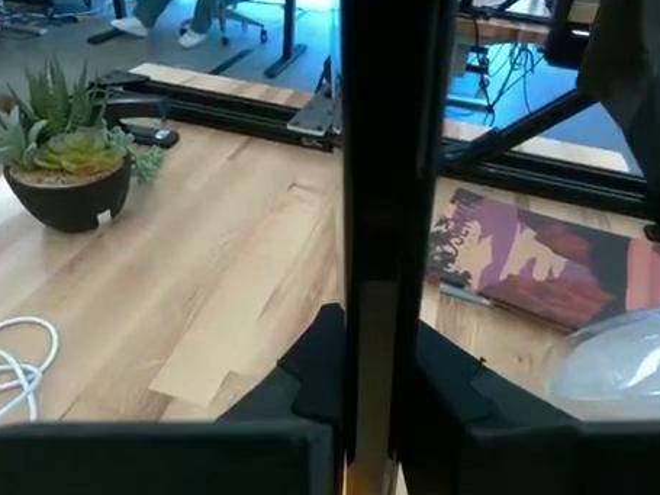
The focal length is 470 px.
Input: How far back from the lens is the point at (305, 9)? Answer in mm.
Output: 3692 mm
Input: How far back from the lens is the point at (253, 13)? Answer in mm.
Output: 3513 mm
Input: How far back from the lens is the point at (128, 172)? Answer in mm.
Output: 444 mm
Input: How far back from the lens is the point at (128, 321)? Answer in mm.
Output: 361 mm
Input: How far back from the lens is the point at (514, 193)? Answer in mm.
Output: 551 mm
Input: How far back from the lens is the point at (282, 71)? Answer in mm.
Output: 3029 mm
